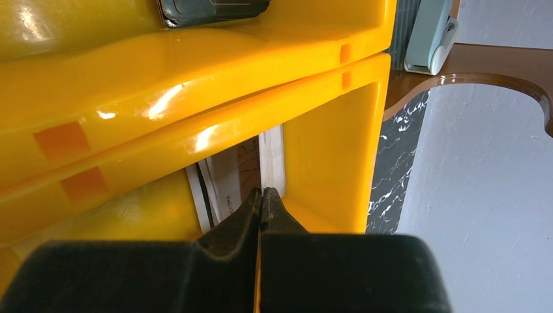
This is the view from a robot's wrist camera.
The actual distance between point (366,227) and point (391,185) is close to 74 mm.
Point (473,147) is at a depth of 411 mm.
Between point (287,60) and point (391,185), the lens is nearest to point (287,60).
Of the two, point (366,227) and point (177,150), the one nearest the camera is point (177,150).
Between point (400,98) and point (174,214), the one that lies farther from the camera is point (400,98).
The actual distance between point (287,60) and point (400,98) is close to 188 mm.
